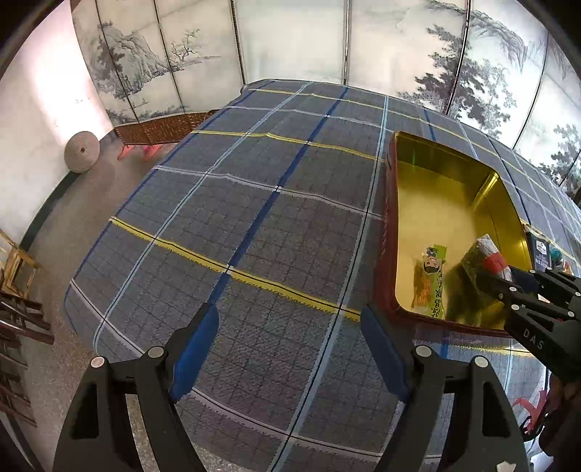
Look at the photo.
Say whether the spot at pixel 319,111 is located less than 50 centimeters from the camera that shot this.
yep
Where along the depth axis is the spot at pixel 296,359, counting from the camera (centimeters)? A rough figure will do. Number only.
15
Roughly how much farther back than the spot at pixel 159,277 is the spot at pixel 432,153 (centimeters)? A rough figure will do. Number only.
4
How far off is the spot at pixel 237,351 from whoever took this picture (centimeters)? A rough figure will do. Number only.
15
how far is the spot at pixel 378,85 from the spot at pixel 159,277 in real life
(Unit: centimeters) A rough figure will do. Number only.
106
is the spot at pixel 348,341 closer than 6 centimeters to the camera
nope
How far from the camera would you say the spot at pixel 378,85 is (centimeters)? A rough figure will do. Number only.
74
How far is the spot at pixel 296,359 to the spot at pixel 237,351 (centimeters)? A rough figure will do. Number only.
4
